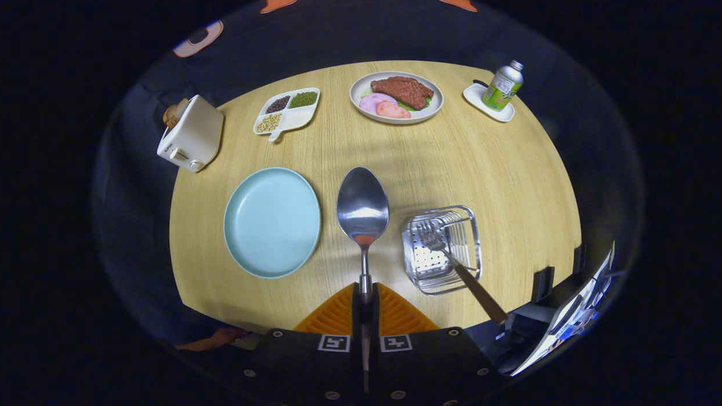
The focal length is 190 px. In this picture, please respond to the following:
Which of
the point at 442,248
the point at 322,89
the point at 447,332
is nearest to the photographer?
the point at 447,332

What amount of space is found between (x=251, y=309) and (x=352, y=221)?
0.342 metres

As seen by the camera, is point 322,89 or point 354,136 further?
point 322,89

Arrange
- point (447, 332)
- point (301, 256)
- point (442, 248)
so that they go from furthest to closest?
point (301, 256)
point (442, 248)
point (447, 332)

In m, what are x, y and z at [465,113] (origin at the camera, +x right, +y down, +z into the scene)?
(0.226, -0.230, 0.325)

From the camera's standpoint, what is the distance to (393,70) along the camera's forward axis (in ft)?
1.301

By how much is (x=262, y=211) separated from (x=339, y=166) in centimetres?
16.9

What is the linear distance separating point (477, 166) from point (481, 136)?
0.086 m

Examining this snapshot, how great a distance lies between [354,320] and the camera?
3.29 inches

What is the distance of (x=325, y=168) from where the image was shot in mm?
327

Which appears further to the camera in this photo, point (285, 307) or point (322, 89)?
point (322, 89)

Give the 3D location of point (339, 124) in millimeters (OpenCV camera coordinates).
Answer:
(-44, -180, 349)

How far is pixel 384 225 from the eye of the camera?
139 millimetres

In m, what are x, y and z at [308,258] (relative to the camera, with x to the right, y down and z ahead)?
(-0.078, 0.093, 0.263)

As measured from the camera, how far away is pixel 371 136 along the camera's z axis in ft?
1.088

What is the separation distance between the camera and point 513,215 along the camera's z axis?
26.0 centimetres

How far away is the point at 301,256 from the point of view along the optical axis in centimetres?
27.7

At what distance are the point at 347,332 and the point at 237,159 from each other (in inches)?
17.81

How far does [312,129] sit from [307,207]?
192 millimetres

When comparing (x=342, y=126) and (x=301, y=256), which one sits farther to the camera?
(x=342, y=126)

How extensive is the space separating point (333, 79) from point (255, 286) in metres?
0.590

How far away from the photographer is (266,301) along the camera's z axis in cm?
27.7

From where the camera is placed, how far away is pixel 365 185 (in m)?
0.146
